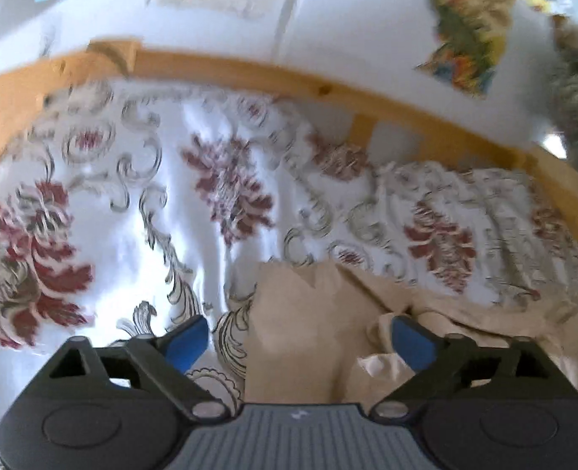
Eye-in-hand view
Hey, which is nearer the camera, point 213,119 or the flowered cover at 128,213? Answer: The flowered cover at 128,213
Hey, which is nearer the camera, point 411,55 or point 164,83? Answer: Point 164,83
Hey, which is nearer the camera, point 150,52 or point 323,130? Answer: Point 150,52
